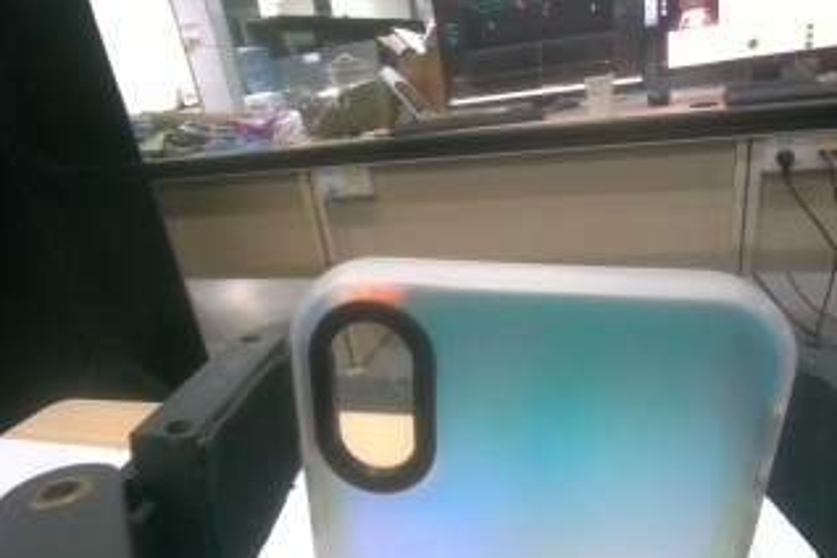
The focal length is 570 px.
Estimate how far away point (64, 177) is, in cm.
129.8
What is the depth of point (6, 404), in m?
1.284
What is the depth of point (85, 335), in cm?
137.2
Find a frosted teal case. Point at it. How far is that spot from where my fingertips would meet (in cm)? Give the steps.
Where the fingertips would meet: pixel (513, 347), depth: about 11.2 cm
Frosted teal case: pixel (572, 519), depth: about 8.5 cm
Forward = object depth - fingertip depth = 8.5 - 11.2 = -2.7 cm
Right of the fingertips: about 0.7 cm
Down from the fingertips: about 2.4 cm
Straight-line distance = sqrt(forward^2 + right^2 + down^2) = sqrt((-2.7)^2 + 0.7^2 + 2.4^2) = 3.7 cm
